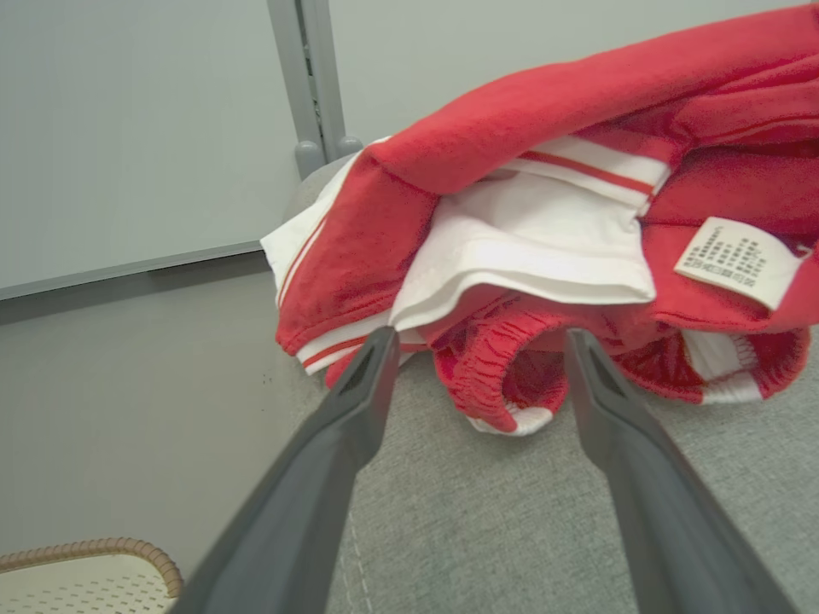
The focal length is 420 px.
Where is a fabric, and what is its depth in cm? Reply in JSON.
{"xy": [793, 105], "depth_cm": 11.8}
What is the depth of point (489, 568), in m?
0.136
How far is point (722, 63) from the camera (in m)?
0.129
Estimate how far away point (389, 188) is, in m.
0.154
